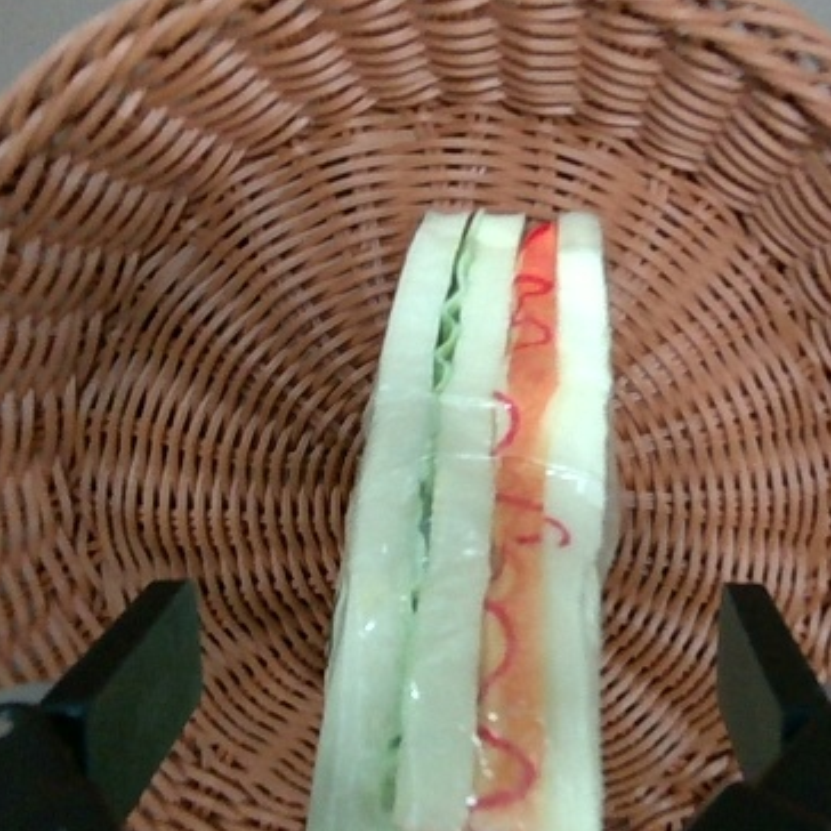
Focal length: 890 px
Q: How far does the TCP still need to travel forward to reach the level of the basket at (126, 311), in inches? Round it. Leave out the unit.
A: 4
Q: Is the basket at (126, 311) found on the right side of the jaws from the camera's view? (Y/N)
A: N
